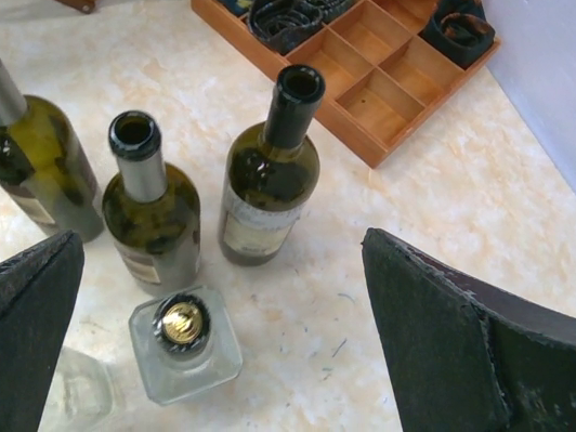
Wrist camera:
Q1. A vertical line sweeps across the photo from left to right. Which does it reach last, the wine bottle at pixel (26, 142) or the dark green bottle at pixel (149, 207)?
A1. the dark green bottle

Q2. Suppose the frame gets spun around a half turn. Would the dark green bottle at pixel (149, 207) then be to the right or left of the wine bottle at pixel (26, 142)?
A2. left

